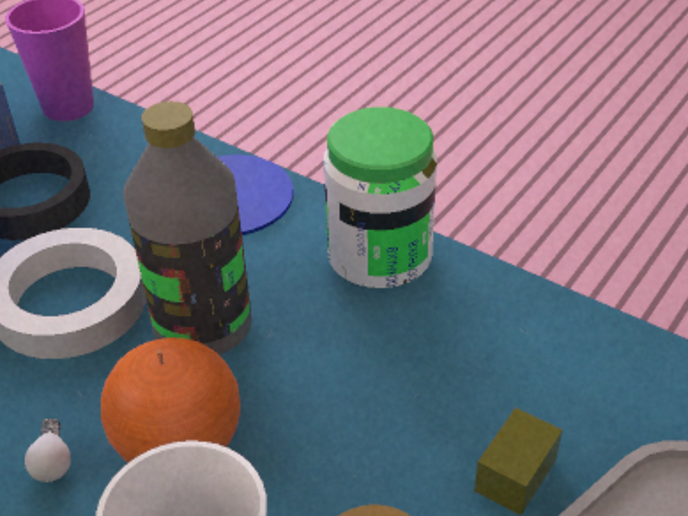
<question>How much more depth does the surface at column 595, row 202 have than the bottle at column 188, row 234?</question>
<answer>Depth difference is 145.4 centimetres.</answer>
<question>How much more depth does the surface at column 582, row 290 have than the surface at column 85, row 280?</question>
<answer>Depth difference is 112.5 centimetres.</answer>
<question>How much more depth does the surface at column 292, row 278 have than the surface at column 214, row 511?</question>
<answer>Depth difference is 21.9 centimetres.</answer>
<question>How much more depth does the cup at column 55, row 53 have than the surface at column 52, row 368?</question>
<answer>Depth difference is 16.7 centimetres.</answer>
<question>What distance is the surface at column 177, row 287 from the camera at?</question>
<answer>About 63.3 centimetres.</answer>
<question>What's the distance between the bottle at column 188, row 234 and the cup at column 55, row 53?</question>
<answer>Looks like 32.3 centimetres.</answer>
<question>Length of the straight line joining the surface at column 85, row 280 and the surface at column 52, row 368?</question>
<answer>roughly 8.8 centimetres</answer>
